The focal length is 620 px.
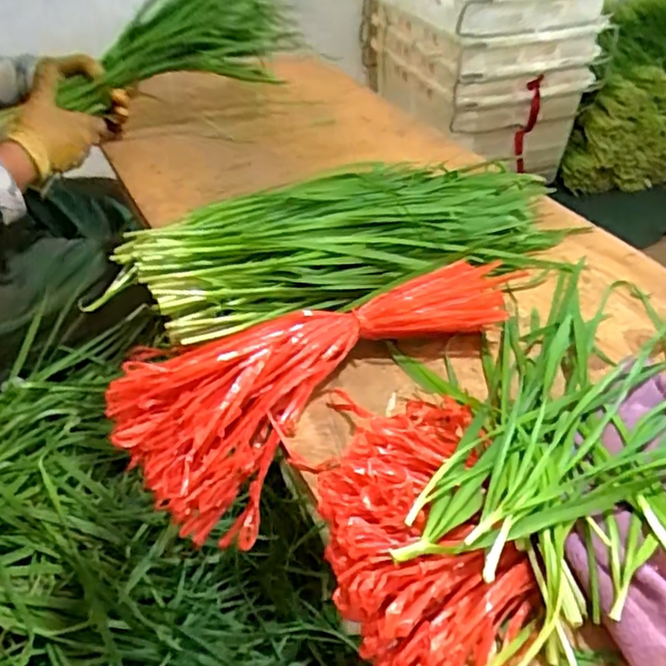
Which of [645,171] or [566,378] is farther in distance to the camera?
[645,171]

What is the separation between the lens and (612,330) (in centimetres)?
59.9

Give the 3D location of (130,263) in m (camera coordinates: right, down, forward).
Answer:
(-0.206, -0.070, 0.632)

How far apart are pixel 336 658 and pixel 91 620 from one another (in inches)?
14.39

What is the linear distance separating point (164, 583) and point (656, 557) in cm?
54.3

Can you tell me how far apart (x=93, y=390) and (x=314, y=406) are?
17.89 inches

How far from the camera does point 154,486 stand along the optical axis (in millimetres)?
450

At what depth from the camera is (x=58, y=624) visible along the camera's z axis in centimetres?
62.2

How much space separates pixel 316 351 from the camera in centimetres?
51.2

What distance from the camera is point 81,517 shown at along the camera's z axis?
0.697 m

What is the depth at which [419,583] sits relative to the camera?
0.364 m

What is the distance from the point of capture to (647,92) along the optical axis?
2090 mm

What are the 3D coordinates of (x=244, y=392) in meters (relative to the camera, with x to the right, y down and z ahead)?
(-0.068, 0.046, 0.480)

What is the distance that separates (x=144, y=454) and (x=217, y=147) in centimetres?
56.4

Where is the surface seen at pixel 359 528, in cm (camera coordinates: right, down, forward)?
(1.6, 11.8, 37.6)

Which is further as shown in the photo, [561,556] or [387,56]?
[387,56]

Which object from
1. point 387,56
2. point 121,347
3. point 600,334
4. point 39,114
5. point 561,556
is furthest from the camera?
point 387,56

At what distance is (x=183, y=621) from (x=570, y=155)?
1992mm

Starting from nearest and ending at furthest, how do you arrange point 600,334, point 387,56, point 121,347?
point 600,334
point 121,347
point 387,56

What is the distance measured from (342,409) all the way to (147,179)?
0.466m

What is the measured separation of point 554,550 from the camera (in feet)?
1.226

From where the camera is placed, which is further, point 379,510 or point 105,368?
point 105,368

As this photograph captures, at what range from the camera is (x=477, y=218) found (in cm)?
69.3
